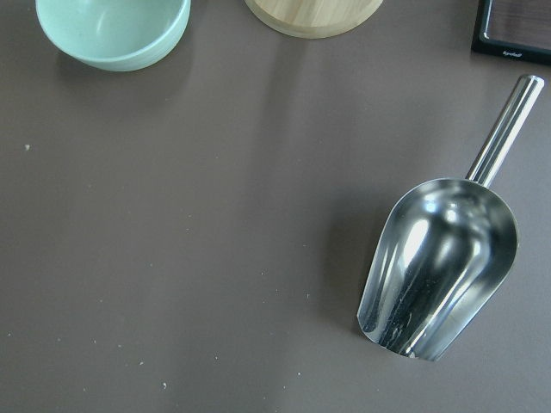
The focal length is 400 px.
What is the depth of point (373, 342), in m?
0.330
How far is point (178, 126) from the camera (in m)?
0.373
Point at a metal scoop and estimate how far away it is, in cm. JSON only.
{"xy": [446, 249], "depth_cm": 32.0}
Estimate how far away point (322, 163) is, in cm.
35.9
